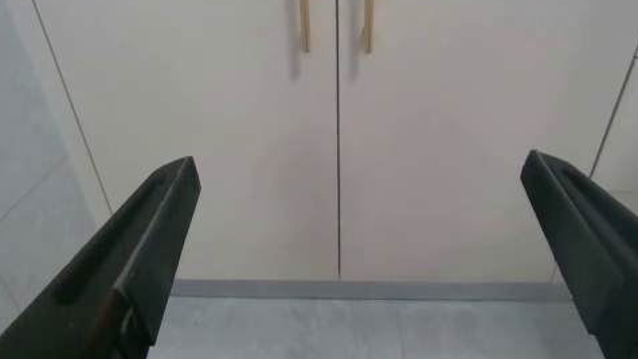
What depth would a depth sensor at the camera report for the double cabinet doors at pixel (339, 102)?
65.6 cm
Distance of the spot at (519, 274) from the lens?
84.8 cm
The spot at (57, 102) — depth?
68.4 cm
Find the distance between the spot at (167, 136) and the camera.
70.9 cm
Which is nearest the camera out of the spot at (460, 222) and the spot at (136, 58)?
The spot at (136, 58)
